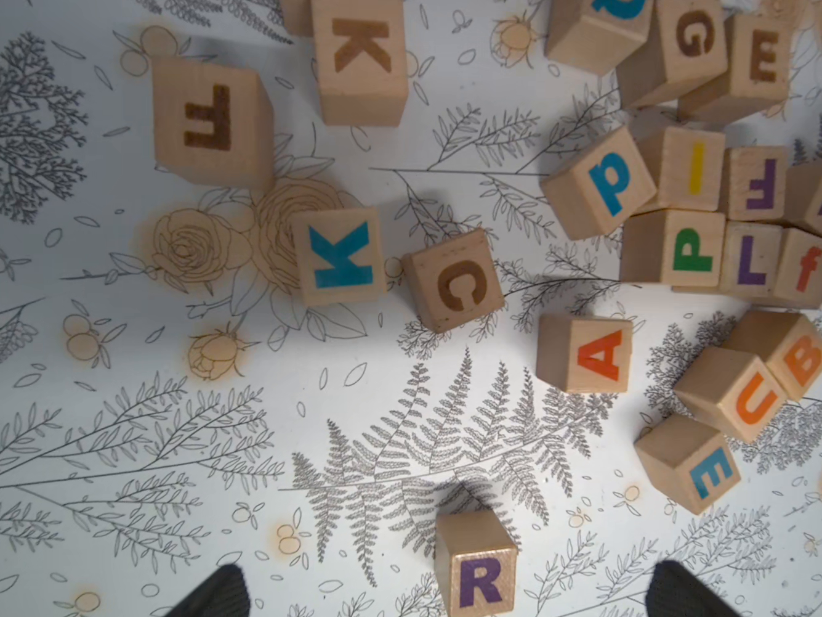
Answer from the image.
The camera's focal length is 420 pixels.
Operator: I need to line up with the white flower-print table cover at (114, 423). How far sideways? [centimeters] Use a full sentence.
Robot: The side offset from the fingertips to the white flower-print table cover works out to 12.8 centimeters to the left.
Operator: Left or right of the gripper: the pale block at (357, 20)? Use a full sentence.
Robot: With respect to the fingers, the pale block at (357, 20) is located on the left.
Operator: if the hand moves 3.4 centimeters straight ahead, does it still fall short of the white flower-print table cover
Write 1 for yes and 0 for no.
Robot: 1
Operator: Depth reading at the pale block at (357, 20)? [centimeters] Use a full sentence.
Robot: The scene depth at the pale block at (357, 20) is 13.6 centimeters.
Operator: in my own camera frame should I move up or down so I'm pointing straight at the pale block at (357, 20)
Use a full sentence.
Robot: For the fingers to point right at the pale block at (357, 20), the wrist-cam view says move up.
